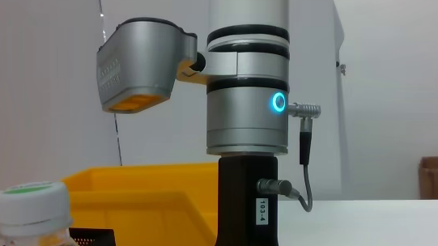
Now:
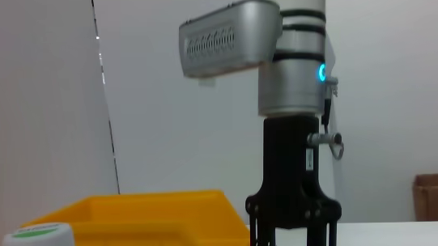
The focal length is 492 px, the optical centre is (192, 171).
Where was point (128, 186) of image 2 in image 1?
[130, 159]
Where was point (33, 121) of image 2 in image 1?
[34, 90]
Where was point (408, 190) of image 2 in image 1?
[414, 170]
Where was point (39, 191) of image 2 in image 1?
[39, 161]
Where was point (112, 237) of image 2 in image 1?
[113, 206]
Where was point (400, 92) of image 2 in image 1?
[408, 71]
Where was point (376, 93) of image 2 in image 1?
[385, 72]
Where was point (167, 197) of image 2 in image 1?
[169, 168]
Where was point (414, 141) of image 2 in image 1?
[421, 121]
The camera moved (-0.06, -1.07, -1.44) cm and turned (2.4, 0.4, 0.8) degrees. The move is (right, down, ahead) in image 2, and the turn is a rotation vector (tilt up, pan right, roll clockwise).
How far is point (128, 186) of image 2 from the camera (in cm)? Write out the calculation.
In image 1: (130, 159)
Lens distortion: small
Corrected for the turn = (130, 159) rotated by (-2.4, -0.4, -0.8) degrees = (126, 181)
Shift in y = 181 - 186 = -5 px, too small to triangulate
Depth ~ 94.2 cm
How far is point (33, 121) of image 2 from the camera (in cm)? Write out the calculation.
In image 1: (34, 90)
Lens distortion: small
Corrected for the turn = (34, 90) rotated by (-2.4, -0.4, -0.8) degrees = (30, 113)
Shift in y = 113 - 121 = -8 px, too small to triangulate
Depth ~ 71.9 cm
